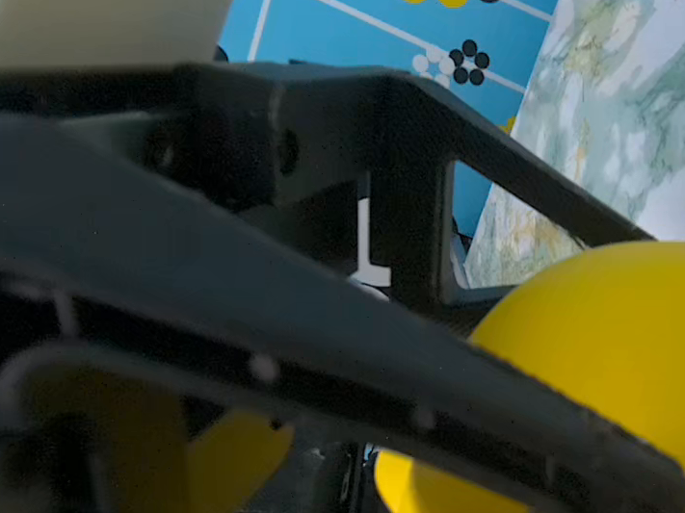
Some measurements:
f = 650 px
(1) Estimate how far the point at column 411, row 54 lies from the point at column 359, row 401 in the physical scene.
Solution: About 49.7cm apart.
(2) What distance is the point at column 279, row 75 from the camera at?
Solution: 14.0cm, roughly.
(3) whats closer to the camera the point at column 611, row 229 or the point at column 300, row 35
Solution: The point at column 611, row 229 is closer to the camera.
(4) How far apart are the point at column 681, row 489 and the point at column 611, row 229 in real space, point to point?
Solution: Best guess: 9.7cm.
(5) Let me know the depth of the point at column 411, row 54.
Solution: Close to 53.6cm.
